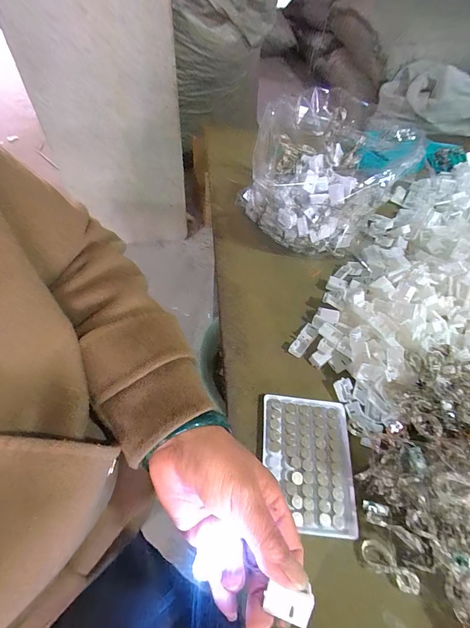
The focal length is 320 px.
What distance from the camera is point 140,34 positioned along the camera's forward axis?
0.77 metres

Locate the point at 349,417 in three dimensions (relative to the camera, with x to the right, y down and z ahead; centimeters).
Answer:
(12.9, 11.7, 36.0)

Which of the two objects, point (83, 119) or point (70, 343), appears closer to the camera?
point (70, 343)

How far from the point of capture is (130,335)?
9.90 inches

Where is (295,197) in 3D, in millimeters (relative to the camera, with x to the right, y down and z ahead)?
(83, -160, 438)

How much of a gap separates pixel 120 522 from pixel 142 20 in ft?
3.25

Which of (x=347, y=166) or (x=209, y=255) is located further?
(x=209, y=255)

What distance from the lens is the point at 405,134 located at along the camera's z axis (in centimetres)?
61.6

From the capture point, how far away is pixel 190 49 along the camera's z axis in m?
1.10

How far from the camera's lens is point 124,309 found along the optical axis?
0.870 feet

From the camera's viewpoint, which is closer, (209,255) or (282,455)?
(282,455)

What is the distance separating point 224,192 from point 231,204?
37mm

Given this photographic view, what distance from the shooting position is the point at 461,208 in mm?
535

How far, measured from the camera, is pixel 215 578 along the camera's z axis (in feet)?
0.71

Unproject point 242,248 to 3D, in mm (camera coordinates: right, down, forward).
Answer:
(13, -104, 504)

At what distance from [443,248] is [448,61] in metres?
1.52

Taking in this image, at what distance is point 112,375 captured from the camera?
0.24 metres

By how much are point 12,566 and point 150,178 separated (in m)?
1.18

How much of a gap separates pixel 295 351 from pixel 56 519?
292 mm

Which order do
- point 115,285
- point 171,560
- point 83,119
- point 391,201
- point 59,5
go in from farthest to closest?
point 83,119 > point 59,5 > point 391,201 > point 171,560 > point 115,285

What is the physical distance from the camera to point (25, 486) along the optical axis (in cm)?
17.7

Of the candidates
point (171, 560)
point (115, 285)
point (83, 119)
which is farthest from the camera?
point (83, 119)

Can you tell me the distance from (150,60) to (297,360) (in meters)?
0.88
